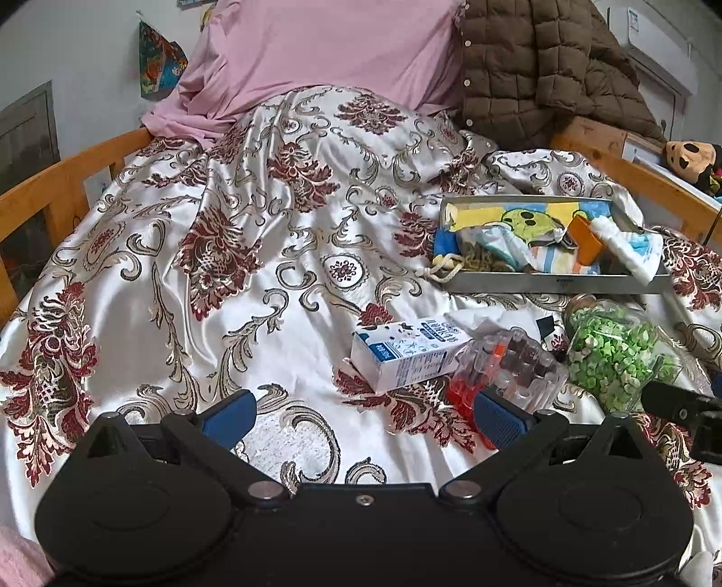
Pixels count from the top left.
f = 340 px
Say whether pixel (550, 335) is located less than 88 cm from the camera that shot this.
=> Yep.
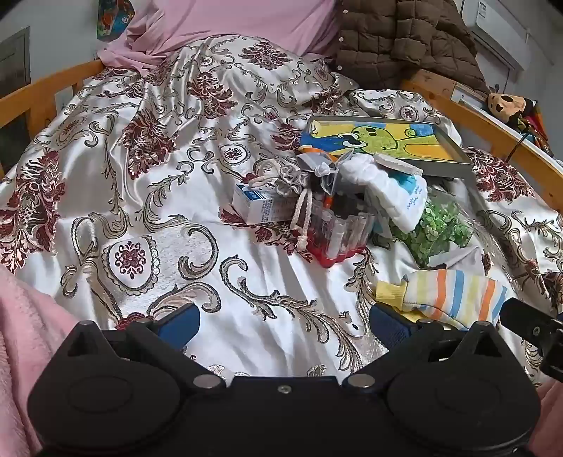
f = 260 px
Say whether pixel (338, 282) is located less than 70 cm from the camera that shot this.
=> Yep.
